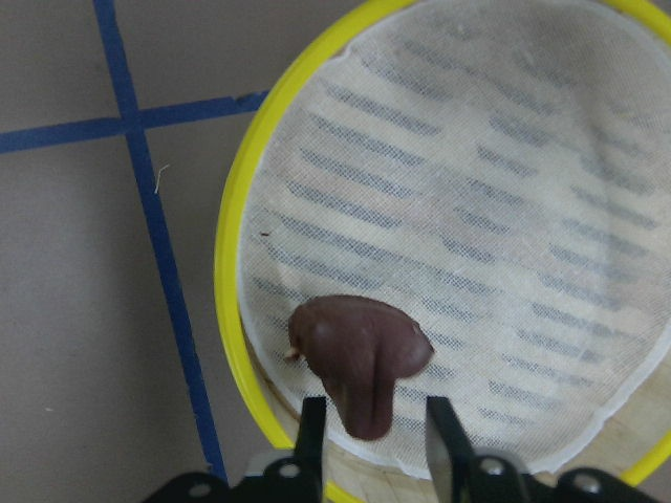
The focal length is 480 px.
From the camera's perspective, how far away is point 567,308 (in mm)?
229

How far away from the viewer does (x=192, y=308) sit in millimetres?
282

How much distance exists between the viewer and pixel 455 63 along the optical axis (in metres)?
0.20

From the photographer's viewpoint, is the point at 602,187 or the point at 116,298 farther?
the point at 116,298

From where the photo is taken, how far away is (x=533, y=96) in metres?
0.21

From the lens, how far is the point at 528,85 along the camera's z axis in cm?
20.6

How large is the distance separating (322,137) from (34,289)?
0.612 ft

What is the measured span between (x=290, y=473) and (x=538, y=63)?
18.6cm

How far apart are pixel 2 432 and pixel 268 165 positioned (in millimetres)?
229

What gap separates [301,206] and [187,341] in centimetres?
13.4

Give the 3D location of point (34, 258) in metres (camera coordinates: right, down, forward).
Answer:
(-0.165, 0.004, 0.261)

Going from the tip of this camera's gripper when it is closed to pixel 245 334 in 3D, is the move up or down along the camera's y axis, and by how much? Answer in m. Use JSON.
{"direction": "up", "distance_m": 0.025}

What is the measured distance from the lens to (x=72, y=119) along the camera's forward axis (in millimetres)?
253

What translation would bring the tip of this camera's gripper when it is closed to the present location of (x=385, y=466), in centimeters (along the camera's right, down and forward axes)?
(0.8, 3.4, 4.7)

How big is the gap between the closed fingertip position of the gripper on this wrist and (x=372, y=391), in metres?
0.01

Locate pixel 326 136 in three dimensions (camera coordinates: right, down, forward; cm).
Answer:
(-0.5, -4.6, 19.5)

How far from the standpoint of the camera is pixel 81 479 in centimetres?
28.7

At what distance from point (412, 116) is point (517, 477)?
0.14 meters

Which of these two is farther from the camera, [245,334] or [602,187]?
[602,187]

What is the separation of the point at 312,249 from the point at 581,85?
0.14m

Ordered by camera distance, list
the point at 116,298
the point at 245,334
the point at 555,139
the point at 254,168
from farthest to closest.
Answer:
the point at 116,298 > the point at 555,139 > the point at 245,334 > the point at 254,168

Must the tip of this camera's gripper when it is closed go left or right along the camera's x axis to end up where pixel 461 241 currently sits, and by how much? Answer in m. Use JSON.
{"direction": "right", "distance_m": 0.042}

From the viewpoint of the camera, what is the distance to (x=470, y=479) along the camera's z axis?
0.374 feet

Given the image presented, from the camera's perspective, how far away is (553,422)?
0.24 meters

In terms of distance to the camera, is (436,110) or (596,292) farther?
(596,292)

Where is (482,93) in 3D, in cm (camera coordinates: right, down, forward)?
(6.0, -6.6, 20.4)

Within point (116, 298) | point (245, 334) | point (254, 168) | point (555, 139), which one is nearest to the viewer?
point (254, 168)
